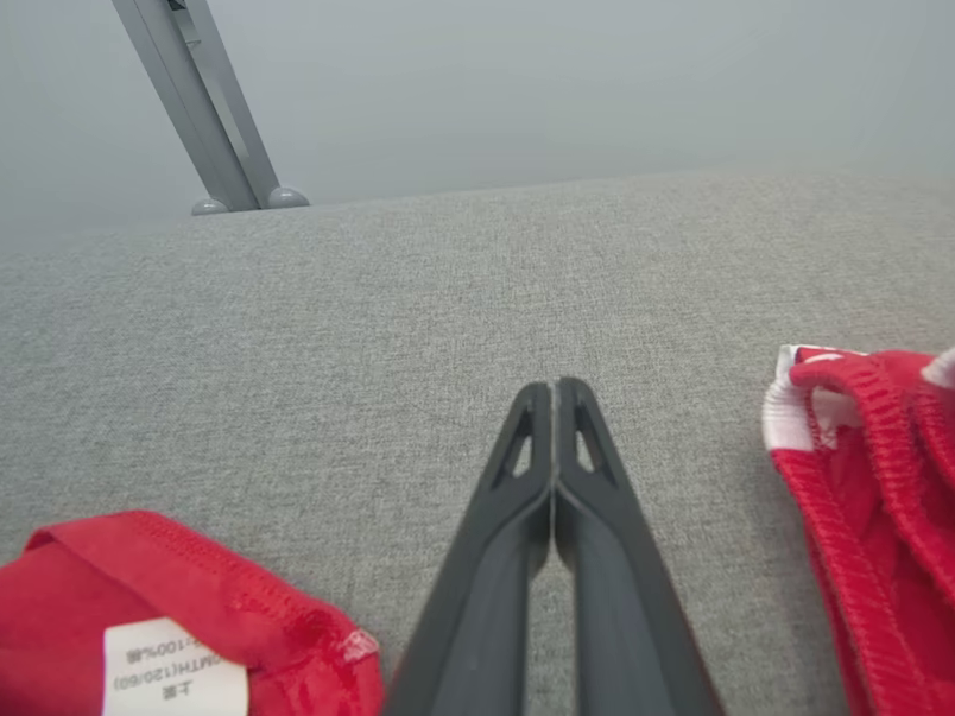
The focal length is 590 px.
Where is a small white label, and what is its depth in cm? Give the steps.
Position in the image: (174, 686)
Edge pixels: (105, 672), (245, 672)
Span in pixels = 245 − 105 = 140 px
Physical span ≈ 2.6 cm
Distance from the camera = focal length × physical span ÷ span in pixels = 590 × 2.6 ÷ 140 = 11.0 cm
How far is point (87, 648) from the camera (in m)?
0.12
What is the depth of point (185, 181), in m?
0.58
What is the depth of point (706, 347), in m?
0.20
